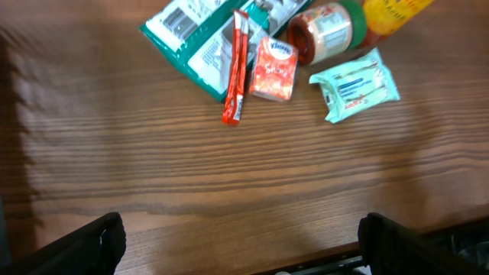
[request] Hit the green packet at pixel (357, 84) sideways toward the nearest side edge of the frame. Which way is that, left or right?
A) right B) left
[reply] A) right
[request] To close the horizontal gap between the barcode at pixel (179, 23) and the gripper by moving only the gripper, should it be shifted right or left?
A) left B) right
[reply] A) left
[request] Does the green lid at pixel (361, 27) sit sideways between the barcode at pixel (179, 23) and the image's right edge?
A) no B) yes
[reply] B) yes
